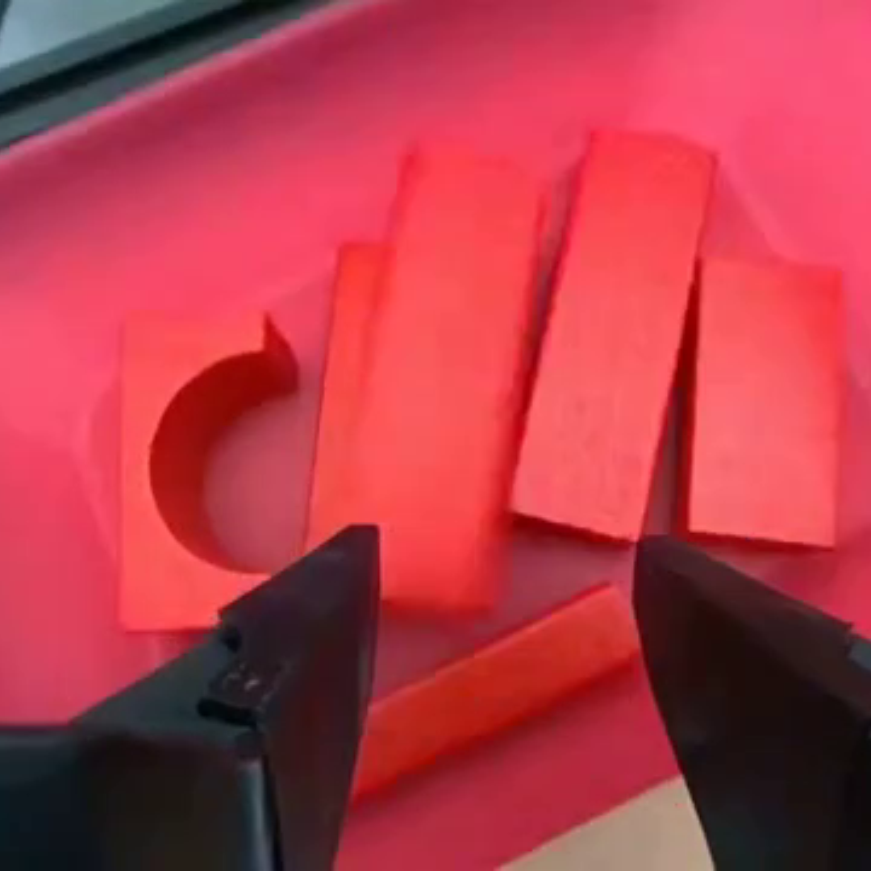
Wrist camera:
Would the centre of the photo get closer to the red block at column 642, row 194 if the red block at column 642, row 194 were nudged slightly leftward?

Yes.

If we want the red block at column 642, row 194 and the red bar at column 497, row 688 less likely to touch, which way should the red block at column 642, row 194 be nudged sideways in the picture, right or left?

Right.

If you slide a card upward over the picture from the bottom, which of the red bar or the red block at column 642, row 194 disappears sooner?

The red bar.

